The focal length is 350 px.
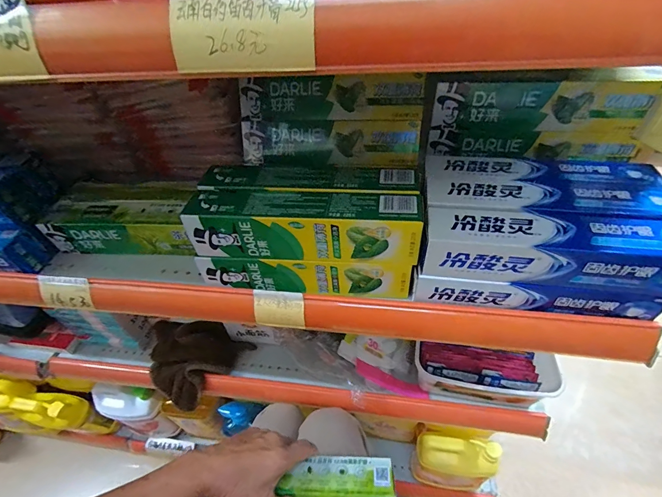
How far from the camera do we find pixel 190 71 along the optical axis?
0.596 ft

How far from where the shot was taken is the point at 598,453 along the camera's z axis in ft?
3.35

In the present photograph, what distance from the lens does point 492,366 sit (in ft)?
1.91

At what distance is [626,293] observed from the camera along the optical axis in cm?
31.1

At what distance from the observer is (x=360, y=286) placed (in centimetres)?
38.3

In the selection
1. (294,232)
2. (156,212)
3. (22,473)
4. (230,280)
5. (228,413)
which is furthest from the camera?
(22,473)

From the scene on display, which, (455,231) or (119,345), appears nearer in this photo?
(455,231)

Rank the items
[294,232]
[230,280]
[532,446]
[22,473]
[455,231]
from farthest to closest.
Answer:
1. [532,446]
2. [22,473]
3. [230,280]
4. [294,232]
5. [455,231]

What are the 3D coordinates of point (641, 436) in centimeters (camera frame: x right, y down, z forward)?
(92.2, 55.7, 102.3)

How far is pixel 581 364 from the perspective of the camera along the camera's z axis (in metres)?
1.20

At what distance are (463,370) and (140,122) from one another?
2.202 ft

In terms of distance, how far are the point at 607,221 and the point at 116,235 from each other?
545 millimetres

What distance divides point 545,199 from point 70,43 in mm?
371

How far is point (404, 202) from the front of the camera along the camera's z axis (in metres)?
0.33

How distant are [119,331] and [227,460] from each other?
0.43m

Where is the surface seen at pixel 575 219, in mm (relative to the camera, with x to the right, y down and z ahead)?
(214, -25, 300)

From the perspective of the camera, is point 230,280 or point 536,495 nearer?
point 230,280

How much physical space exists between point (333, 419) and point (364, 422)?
0.33 metres

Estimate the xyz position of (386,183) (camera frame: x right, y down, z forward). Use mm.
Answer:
(57, -66, 351)

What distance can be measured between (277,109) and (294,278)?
0.22 m

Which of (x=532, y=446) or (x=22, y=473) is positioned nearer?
(x=22, y=473)

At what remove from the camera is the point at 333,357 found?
56.5cm

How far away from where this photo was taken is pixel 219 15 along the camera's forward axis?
165 mm
